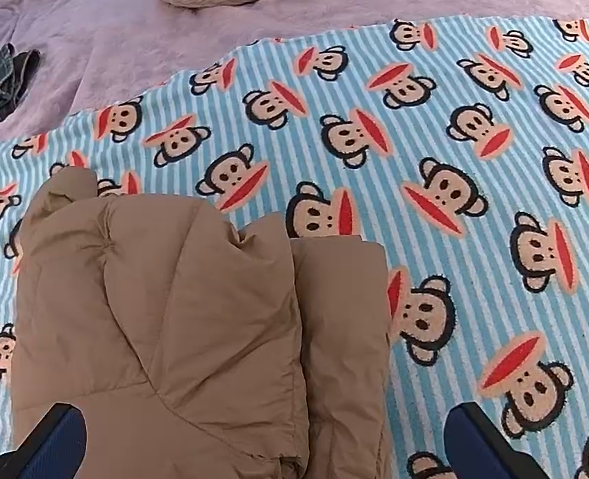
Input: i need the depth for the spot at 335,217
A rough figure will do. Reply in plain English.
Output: Looking through the camera, the spot at 335,217 is about 41 cm away.
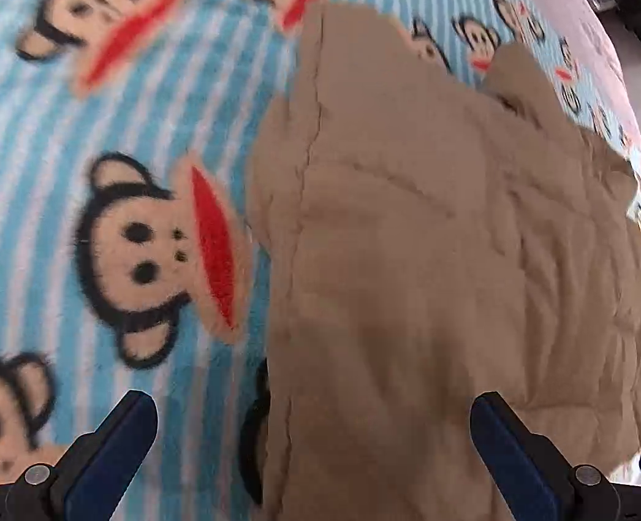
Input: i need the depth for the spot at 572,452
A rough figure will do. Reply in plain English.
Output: Looking through the camera, the spot at 572,452 is about 17 cm away.
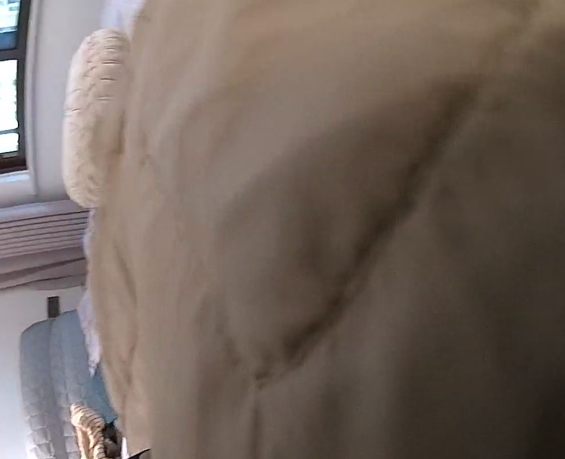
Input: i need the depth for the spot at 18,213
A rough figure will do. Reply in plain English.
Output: Looking through the camera, the spot at 18,213 is about 157 cm away.
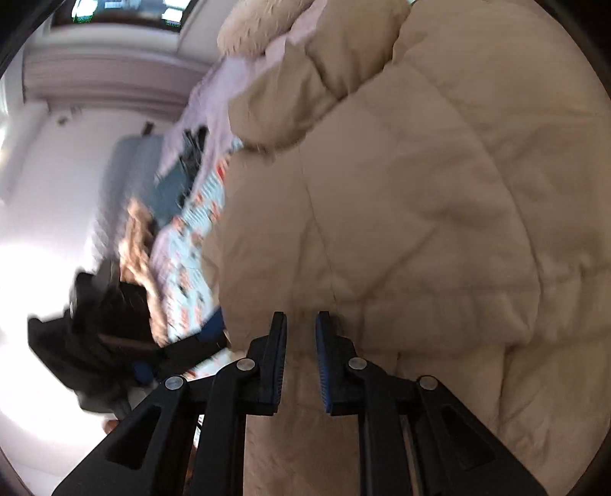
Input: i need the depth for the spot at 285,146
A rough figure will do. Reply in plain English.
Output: Looking through the camera, the spot at 285,146 is about 16 cm away.
